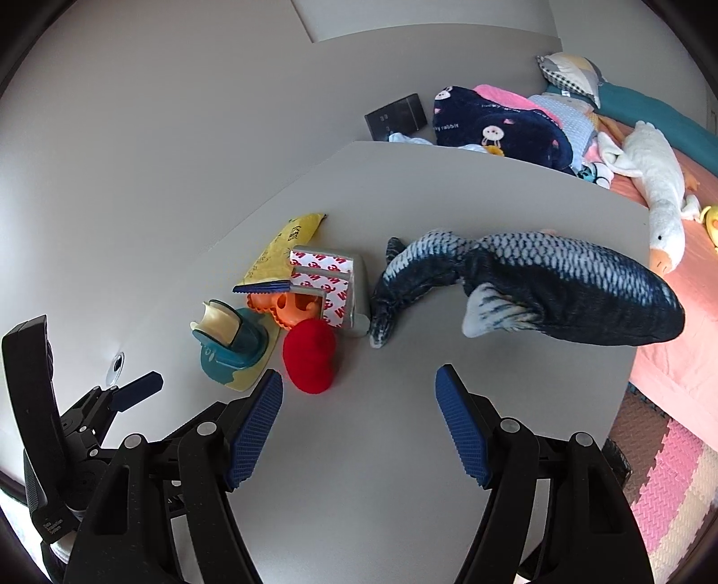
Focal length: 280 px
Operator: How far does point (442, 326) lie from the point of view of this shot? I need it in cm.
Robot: 17.9 centimeters
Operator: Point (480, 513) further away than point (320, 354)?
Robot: no
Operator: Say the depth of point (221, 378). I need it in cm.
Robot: 21.7 centimeters
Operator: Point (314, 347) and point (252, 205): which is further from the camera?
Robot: point (252, 205)
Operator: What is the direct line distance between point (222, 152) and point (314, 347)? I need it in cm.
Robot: 34.9 centimeters
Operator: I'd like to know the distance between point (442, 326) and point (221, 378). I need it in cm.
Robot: 19.0 centimeters
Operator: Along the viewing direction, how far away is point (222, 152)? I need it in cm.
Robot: 33.2 centimeters
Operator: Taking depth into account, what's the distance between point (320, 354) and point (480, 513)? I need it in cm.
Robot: 13.2 centimeters
